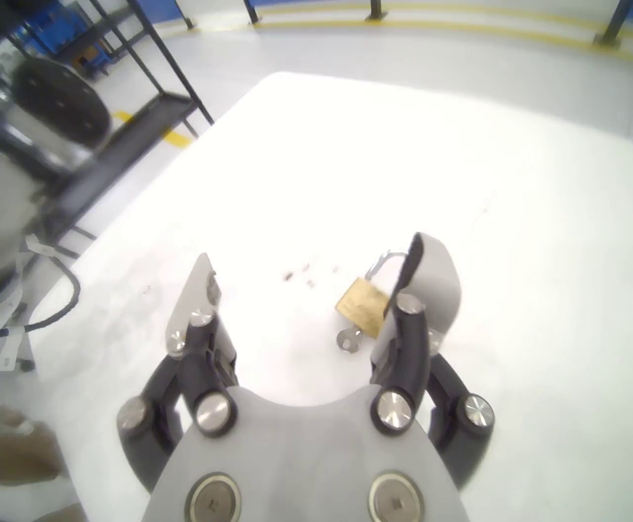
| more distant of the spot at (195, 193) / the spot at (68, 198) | spot at (68, 198) |
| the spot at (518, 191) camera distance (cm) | 21.0 |
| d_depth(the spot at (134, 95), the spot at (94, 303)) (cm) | 185.9 |
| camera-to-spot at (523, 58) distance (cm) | 110.6 |
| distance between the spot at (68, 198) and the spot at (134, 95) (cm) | 198.6 |
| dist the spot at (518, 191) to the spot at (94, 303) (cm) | 49.2 |
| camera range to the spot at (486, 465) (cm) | 13.6 |
